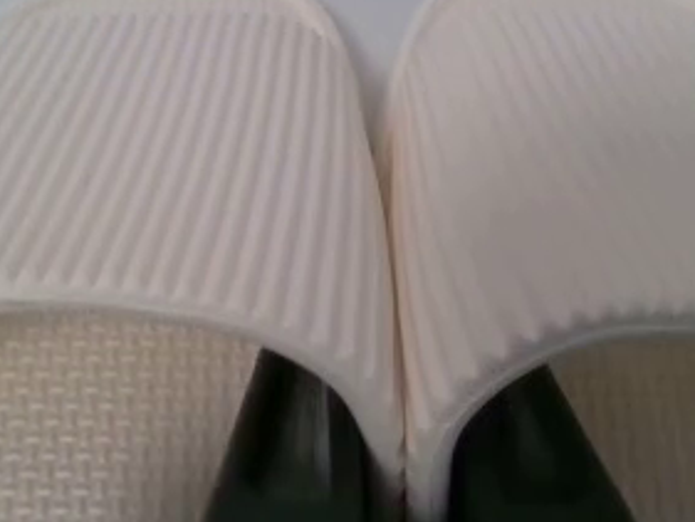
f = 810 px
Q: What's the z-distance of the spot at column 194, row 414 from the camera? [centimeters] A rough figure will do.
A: 14
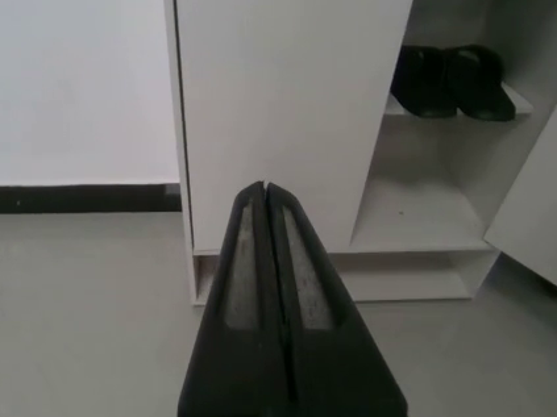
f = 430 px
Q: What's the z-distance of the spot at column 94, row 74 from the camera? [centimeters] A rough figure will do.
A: 82
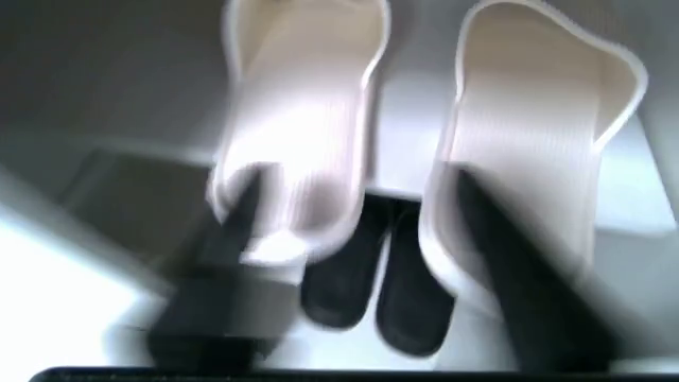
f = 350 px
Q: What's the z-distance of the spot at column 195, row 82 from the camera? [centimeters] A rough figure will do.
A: 22
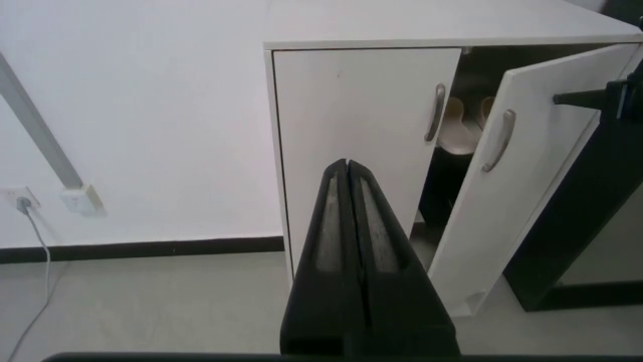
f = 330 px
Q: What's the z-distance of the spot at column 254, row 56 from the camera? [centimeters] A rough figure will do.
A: 77
